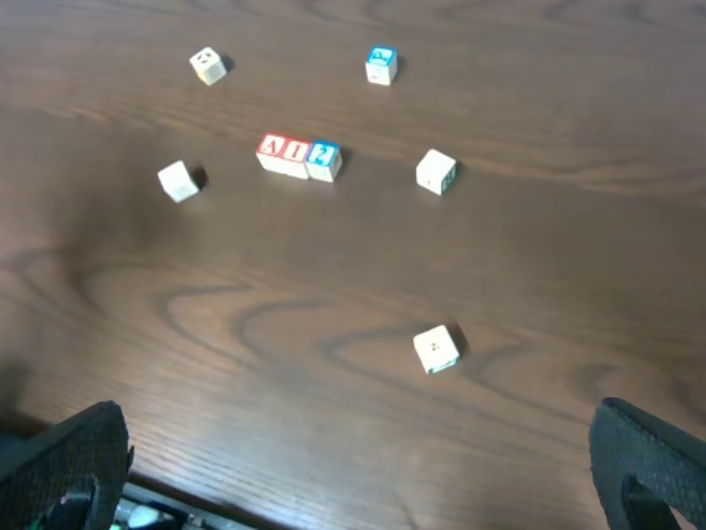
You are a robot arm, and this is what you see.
(1) gripper aperture needed for the side block at (437, 171)?
Solution: The side block at (437, 171): about 0.041 m.
(2) How far is the side block at (437, 171) from the blue block at (380, 65)?
Solution: Just about 0.170 m.
(3) What's the range from the camera to the side block at (437, 171)?
Solution: Maybe 0.491 m.
